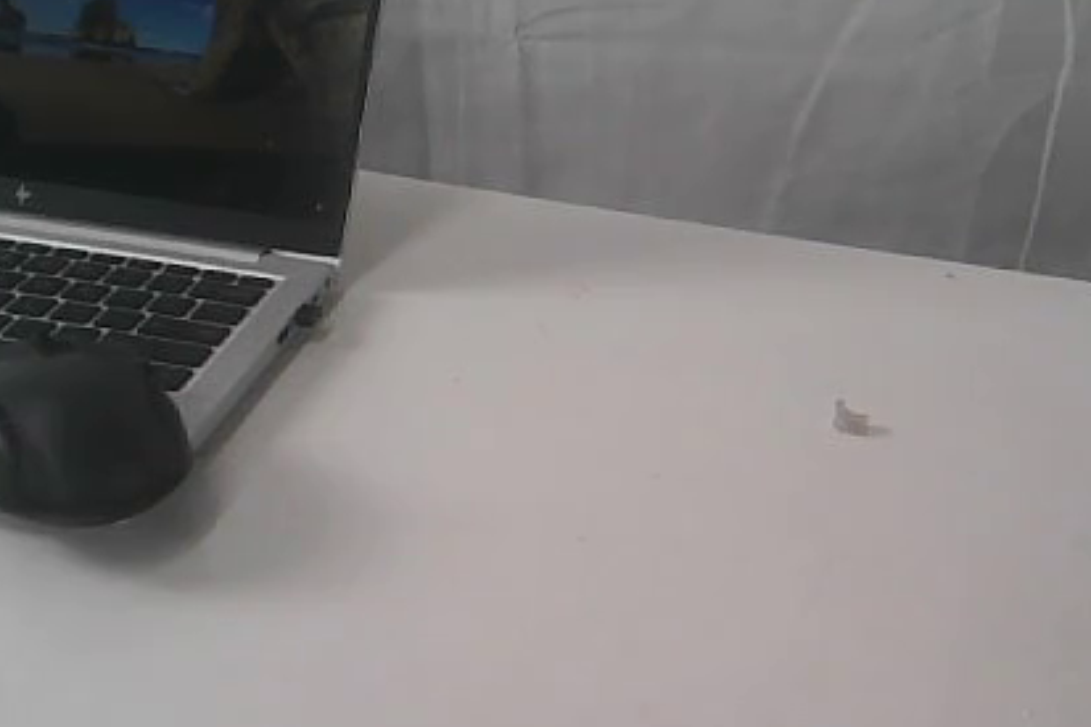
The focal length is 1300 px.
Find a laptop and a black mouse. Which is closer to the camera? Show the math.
Laptop: pixel (72, 162), depth ≈ 57.7 cm
Black mouse: pixel (77, 445), depth ≈ 40.9 cm
Comparison: 40.9 < 57.7
Closer: black mouse
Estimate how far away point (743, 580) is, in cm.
44.4
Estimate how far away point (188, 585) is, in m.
0.416
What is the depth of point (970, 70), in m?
0.706
